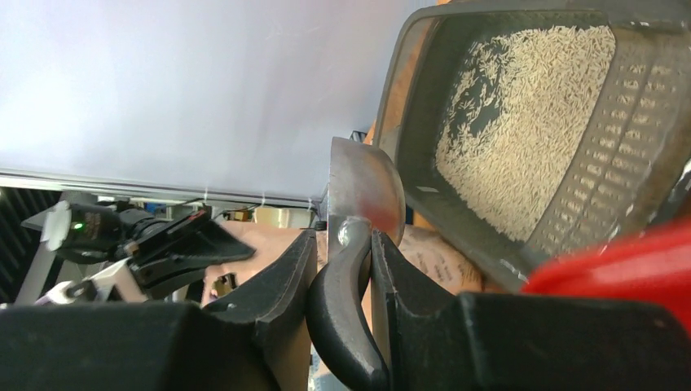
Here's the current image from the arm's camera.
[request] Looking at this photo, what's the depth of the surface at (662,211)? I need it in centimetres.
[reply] 21.2 centimetres
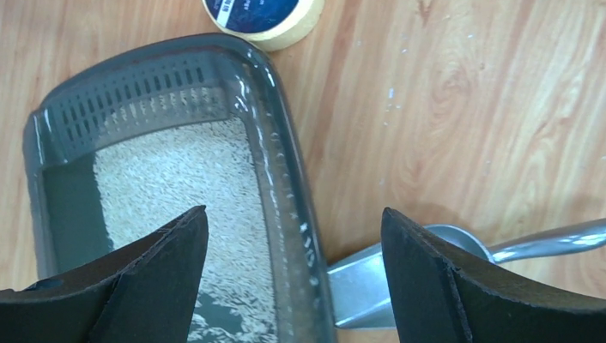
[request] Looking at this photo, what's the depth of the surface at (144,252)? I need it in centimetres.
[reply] 9.4 centimetres
